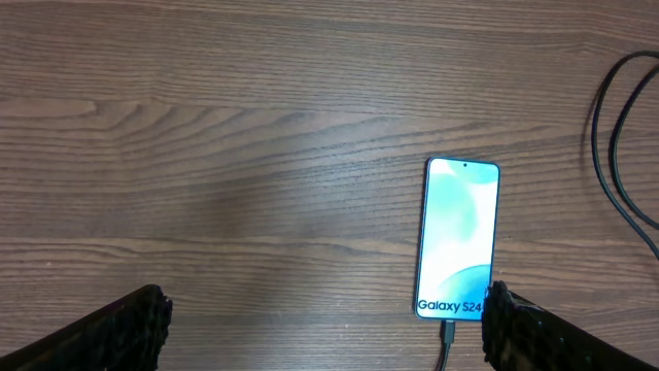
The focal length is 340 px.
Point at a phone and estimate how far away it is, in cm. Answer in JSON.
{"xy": [458, 221], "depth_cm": 33.0}
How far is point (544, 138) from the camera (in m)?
0.350
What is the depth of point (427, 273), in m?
0.326
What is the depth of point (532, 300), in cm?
34.7
